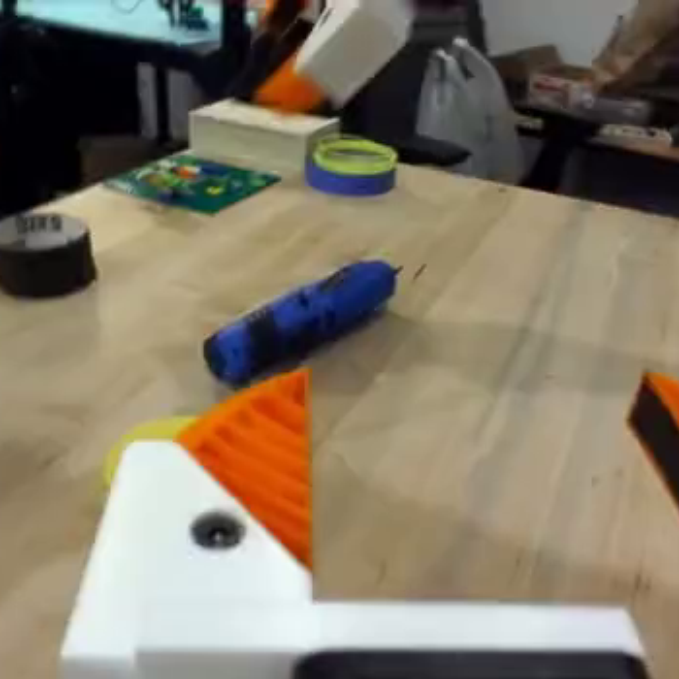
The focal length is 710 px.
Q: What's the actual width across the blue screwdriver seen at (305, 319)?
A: 0.048 m
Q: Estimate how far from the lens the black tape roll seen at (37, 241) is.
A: 0.616 m
